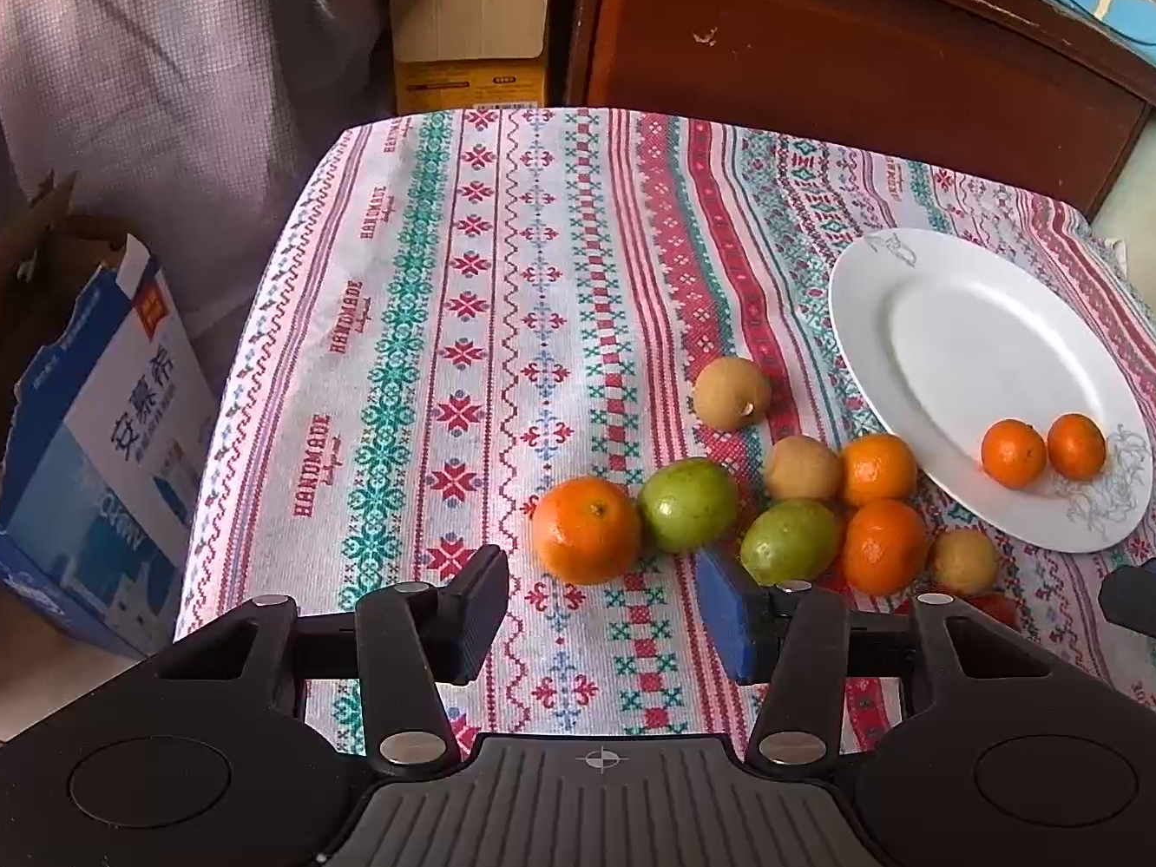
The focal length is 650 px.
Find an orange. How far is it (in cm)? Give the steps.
Position in the image: (586, 526)
Opposite edges: (537, 555), (634, 506)
Apparent size = √((634 - 537)² + (555 - 506)²) = 109 px
True size ≈ 3.2 cm
Depth = focal length × true size / apparent size = 650 × 3.2 / 109 = 19.1 cm
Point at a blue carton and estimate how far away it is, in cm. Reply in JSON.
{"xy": [84, 530], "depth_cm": 32.5}
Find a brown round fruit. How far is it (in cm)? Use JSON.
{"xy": [803, 468], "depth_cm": 21.6}
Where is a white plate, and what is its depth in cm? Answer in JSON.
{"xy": [952, 342], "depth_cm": 29.7}
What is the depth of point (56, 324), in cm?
35.9
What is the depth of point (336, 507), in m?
0.199
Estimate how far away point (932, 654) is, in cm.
7.4
